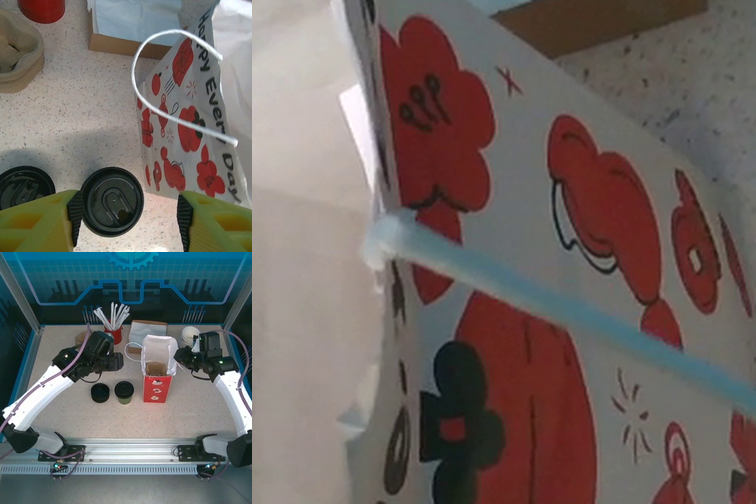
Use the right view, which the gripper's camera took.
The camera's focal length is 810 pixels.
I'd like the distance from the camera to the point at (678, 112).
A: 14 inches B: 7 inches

A: 14 inches

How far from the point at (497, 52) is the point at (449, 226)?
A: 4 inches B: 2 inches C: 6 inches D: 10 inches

B: 2 inches

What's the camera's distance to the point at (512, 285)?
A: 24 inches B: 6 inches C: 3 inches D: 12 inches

B: 6 inches

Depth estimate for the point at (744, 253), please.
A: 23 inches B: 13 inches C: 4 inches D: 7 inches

B: 13 inches

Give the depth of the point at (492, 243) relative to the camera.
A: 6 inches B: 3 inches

A: 6 inches

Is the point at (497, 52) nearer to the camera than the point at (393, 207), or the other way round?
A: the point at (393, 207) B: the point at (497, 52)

A: the point at (393, 207)

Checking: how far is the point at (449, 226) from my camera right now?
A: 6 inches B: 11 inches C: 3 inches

A: 6 inches

